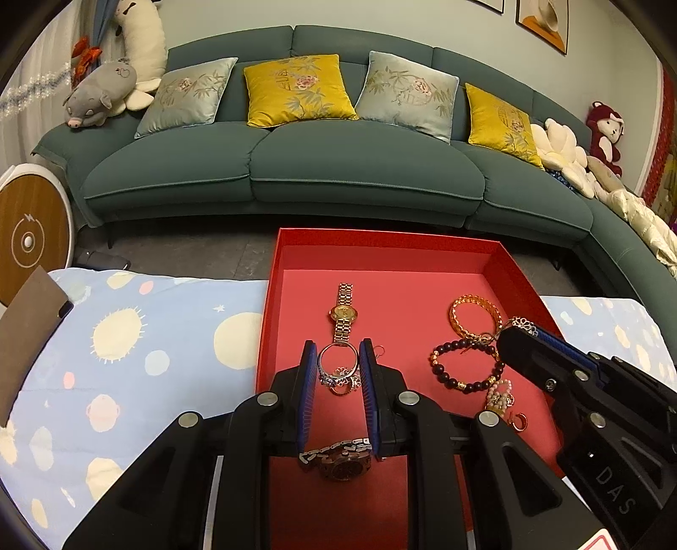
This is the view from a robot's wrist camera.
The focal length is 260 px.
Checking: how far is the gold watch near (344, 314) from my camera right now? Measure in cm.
21.1 centimeters.
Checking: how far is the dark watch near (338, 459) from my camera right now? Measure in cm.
12.3 centimeters.
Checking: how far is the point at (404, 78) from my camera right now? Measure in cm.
79.4 centimeters.
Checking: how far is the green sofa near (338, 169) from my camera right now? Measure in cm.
63.0 centimeters.
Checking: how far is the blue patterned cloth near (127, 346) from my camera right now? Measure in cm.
16.8 centimeters.
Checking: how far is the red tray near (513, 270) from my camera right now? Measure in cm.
22.7 centimeters.
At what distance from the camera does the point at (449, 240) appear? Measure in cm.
24.6 centimeters.
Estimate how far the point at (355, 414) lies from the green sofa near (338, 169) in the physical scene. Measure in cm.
60.4 centimeters.
